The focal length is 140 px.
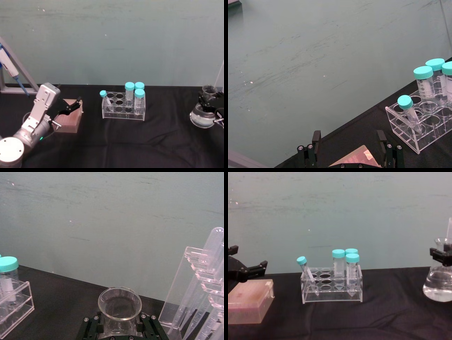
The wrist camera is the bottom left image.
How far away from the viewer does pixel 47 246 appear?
2.816ft

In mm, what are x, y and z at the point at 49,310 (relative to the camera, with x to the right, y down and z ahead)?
(-138, 120, 318)

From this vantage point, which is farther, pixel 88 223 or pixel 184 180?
pixel 88 223

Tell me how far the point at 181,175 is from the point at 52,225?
653 mm

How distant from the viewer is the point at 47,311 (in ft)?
1.028

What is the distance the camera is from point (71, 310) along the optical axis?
0.324 m

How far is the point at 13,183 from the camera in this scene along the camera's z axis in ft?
2.402

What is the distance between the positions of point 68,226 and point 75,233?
5.2 centimetres

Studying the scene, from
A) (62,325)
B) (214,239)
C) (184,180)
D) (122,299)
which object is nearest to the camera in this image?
(122,299)

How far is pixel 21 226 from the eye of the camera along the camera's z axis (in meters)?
0.835

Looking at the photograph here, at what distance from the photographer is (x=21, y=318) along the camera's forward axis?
0.288 metres

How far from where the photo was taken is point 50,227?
2.607ft

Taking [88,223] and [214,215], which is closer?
[214,215]

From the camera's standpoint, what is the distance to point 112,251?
77.0cm

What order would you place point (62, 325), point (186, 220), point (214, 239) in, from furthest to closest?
point (186, 220) > point (62, 325) > point (214, 239)

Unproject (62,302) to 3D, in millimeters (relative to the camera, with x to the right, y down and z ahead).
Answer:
(-119, 111, 342)

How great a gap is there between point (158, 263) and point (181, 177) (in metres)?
0.391

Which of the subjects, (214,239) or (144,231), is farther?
(144,231)

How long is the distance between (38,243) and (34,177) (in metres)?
0.355

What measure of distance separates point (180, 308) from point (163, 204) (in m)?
0.472

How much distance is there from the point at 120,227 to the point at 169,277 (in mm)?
372

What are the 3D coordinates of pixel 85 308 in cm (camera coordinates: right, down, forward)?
(-6.2, 12.2, 33.6)

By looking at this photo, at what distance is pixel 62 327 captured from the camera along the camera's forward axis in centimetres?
28.6
